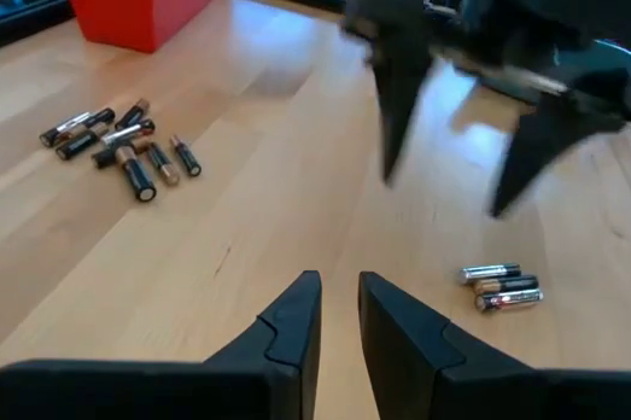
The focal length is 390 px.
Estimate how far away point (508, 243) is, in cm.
28.3
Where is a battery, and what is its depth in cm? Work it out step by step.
Location: (501, 270)
Endpoints: (457, 277), (519, 267)
Span in pixels = sqrt((519 - 457)^2 + (277 - 267)^2) = 63 px
Actual span ≈ 4.2 cm
Depth = focal length * actual span / span in pixels = 390 * 4.2 / 63 = 26.0 cm
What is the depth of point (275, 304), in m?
0.08
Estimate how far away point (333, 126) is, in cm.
36.9
